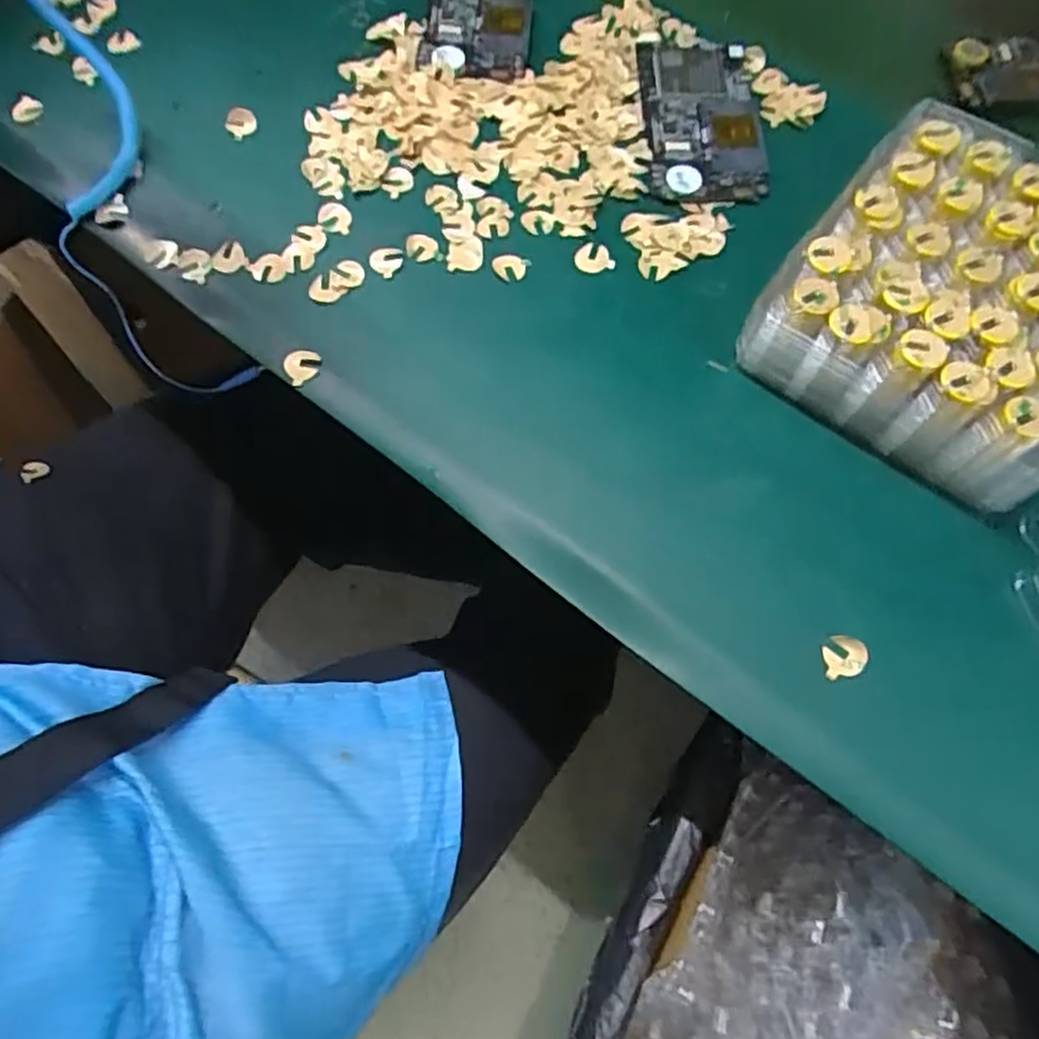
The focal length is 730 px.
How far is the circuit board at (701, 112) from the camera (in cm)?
41.8
